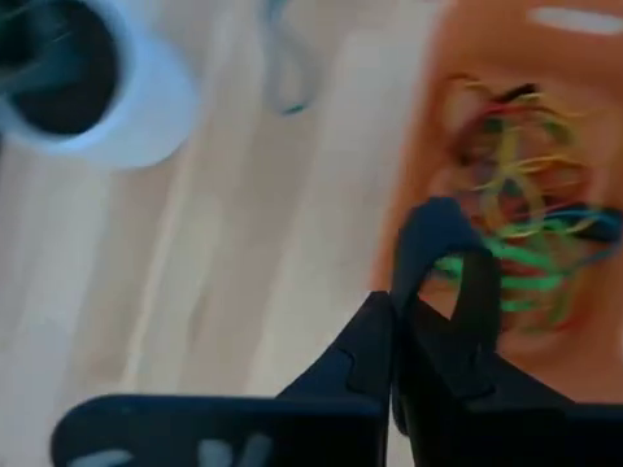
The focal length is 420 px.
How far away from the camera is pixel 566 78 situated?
0.252 metres

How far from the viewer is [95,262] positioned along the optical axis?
325 millimetres

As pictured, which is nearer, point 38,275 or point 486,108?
point 486,108

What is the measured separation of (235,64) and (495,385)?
0.966 feet

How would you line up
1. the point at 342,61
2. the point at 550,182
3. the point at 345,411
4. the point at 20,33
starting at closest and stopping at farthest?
1. the point at 345,411
2. the point at 20,33
3. the point at 550,182
4. the point at 342,61

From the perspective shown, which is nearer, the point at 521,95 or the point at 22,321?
the point at 521,95

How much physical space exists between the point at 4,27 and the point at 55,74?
57 millimetres

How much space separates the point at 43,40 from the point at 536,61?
0.269 meters

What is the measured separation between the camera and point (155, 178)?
31.5cm

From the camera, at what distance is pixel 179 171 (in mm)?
312

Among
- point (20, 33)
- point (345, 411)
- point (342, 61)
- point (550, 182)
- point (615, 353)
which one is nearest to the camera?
point (345, 411)

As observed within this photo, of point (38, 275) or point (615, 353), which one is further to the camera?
point (38, 275)

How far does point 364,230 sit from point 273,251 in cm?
6.6

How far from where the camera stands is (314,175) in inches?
11.53

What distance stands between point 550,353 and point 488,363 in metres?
0.234

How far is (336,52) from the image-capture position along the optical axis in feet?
0.951

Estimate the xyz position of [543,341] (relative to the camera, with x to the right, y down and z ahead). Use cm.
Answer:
(15.0, 7.0, 26.0)

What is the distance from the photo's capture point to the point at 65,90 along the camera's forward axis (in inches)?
9.95

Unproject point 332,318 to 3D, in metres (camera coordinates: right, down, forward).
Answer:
(0.015, 0.059, 0.291)

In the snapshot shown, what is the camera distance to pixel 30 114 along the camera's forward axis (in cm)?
25.7

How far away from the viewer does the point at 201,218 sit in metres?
0.309

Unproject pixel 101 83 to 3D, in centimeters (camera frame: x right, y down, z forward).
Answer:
(-12.0, -8.6, 24.9)

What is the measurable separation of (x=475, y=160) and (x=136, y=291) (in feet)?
0.842
